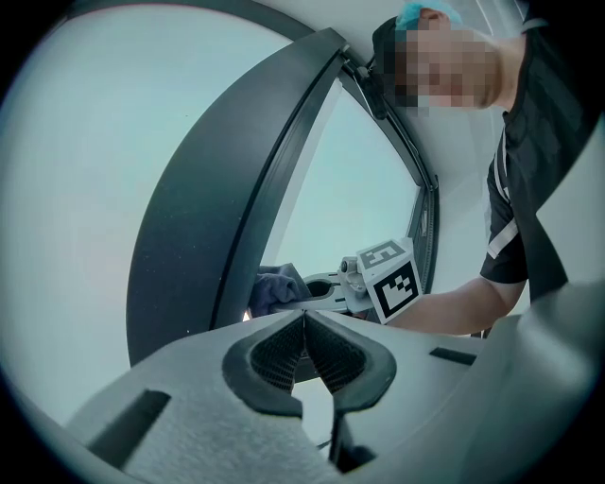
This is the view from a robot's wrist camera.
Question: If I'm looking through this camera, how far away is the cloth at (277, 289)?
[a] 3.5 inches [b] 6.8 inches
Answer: [b]

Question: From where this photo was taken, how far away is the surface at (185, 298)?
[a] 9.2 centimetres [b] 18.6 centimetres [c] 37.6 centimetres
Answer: [a]

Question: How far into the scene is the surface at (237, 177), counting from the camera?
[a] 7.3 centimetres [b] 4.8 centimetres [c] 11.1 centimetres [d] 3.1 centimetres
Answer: [c]

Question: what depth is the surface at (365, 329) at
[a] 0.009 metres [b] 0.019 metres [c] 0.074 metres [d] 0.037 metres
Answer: [c]

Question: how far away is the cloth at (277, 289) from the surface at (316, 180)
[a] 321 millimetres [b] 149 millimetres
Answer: [a]

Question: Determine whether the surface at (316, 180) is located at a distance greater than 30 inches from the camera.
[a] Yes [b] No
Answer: [b]

